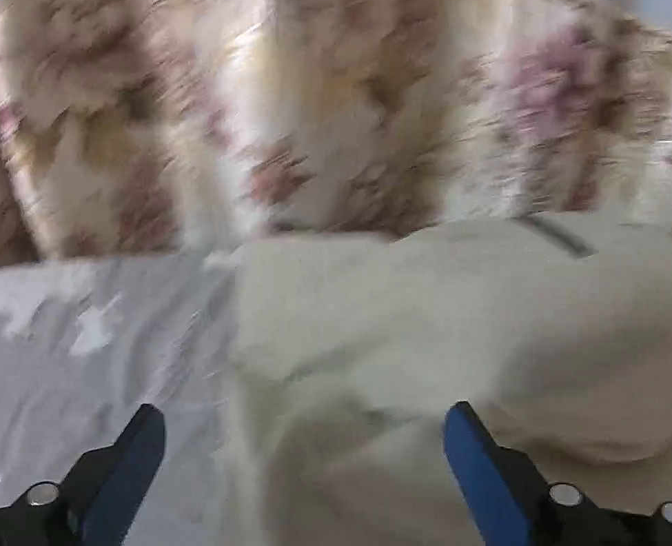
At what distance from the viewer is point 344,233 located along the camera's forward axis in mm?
402

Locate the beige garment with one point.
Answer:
(439, 354)

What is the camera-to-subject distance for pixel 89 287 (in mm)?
317

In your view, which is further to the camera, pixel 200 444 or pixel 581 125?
pixel 581 125

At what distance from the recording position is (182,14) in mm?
287

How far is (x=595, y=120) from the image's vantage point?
435 mm

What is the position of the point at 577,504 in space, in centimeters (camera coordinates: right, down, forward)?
(5.0, 4.5, 6.6)

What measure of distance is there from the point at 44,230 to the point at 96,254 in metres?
0.06

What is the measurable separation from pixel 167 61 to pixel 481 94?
304mm

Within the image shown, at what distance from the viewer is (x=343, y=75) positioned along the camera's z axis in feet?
1.00

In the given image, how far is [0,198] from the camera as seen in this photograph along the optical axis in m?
0.34

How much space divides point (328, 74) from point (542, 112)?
0.21m

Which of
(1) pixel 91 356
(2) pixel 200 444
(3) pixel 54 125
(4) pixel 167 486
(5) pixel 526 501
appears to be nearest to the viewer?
(5) pixel 526 501

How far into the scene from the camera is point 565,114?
1.150 ft

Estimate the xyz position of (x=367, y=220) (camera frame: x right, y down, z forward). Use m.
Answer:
(0.031, -0.052, 0.418)

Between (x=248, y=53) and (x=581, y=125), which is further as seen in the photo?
(x=581, y=125)

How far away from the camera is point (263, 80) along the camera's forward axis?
0.28 m

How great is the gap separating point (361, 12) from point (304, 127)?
0.10 metres
